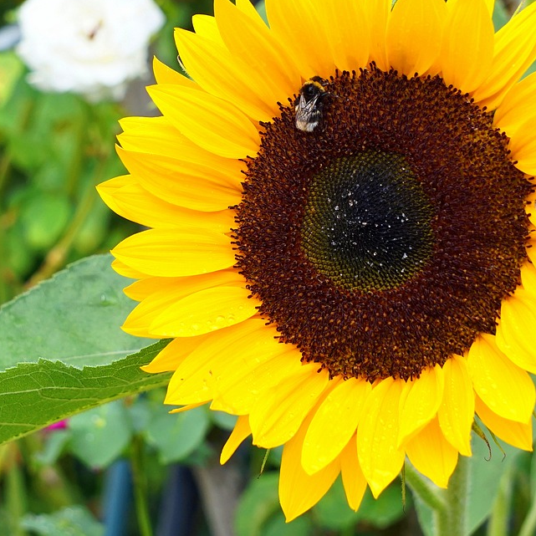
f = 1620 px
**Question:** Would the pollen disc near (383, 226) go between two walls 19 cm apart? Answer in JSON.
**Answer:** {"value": true}

